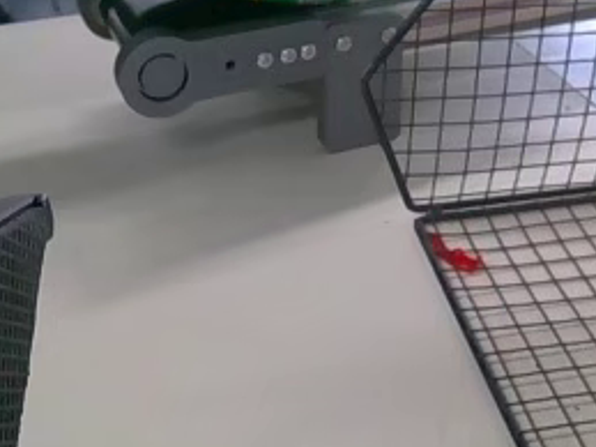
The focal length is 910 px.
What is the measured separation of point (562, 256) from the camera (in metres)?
0.375

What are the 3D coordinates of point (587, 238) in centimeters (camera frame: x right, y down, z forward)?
(12.2, 0.6, 38.3)

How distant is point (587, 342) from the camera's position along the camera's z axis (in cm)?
33.2

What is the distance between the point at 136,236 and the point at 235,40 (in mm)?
98

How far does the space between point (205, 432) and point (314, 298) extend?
77mm

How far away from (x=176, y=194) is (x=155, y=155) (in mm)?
39

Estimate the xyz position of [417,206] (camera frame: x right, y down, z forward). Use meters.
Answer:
(0.053, -0.008, 0.401)

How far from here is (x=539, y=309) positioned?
1.141 feet

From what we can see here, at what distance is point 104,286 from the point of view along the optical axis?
36.8 cm

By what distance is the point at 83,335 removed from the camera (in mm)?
343

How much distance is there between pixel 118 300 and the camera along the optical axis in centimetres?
36.0

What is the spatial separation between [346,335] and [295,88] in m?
0.204

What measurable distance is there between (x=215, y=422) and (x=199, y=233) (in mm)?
113

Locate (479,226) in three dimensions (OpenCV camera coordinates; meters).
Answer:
(0.079, 0.001, 0.394)

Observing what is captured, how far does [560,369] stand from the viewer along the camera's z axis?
319mm

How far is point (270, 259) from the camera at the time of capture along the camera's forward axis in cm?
37.9

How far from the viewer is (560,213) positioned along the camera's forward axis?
0.401 metres
